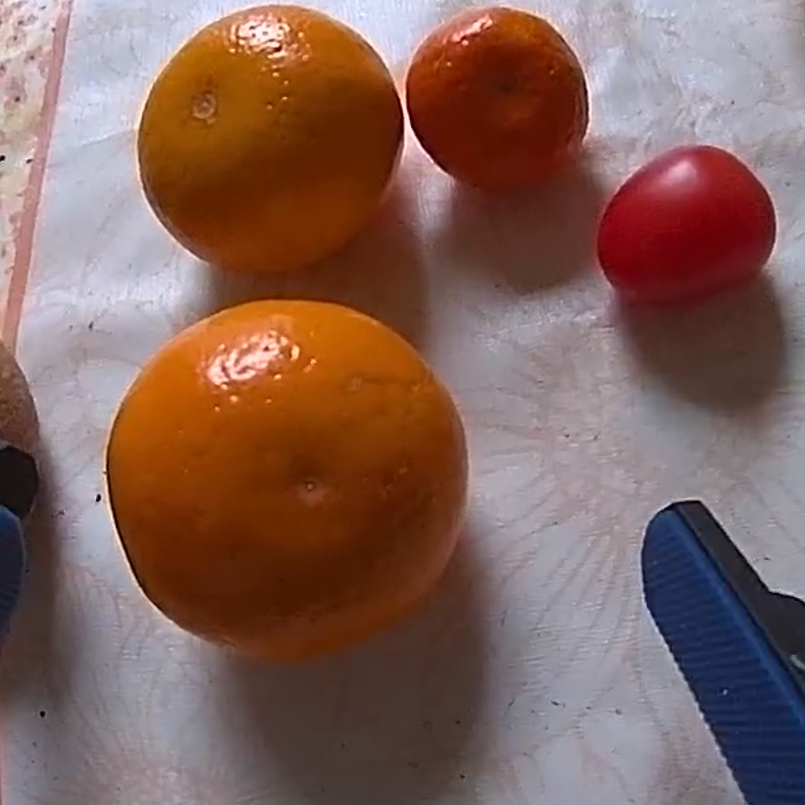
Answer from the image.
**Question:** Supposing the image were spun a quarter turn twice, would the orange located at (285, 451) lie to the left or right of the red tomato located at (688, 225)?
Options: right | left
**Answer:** right

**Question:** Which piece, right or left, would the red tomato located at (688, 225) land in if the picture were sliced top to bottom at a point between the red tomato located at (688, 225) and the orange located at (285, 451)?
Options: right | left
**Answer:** right

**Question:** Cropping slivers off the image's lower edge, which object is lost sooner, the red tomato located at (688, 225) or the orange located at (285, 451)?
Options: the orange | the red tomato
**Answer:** the orange

